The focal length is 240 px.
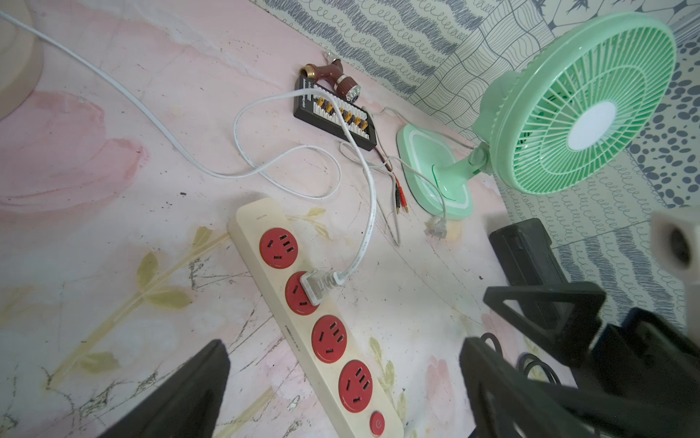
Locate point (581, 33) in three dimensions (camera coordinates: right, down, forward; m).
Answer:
(0.264, -0.188, 0.273)

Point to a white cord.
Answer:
(159, 125)

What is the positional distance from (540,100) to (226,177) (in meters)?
0.37

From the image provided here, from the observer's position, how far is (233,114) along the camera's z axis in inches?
11.60

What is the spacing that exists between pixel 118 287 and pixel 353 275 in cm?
21.6

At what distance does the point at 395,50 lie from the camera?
1.723 ft

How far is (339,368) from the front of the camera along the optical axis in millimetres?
220

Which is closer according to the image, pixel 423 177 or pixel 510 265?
pixel 423 177

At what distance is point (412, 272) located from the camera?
0.37 metres

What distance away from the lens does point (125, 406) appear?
159mm

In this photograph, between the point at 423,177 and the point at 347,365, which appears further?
the point at 423,177

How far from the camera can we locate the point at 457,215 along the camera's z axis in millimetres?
482

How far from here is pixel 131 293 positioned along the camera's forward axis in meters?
0.18

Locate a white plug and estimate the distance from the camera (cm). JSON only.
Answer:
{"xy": [316, 285], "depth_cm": 21.7}

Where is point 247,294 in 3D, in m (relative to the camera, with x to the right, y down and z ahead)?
(-0.090, 0.071, 0.227)

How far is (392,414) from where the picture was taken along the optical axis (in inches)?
9.12

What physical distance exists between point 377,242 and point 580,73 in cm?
30.3

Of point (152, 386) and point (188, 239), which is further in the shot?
point (188, 239)

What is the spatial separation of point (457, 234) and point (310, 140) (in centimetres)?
33.7
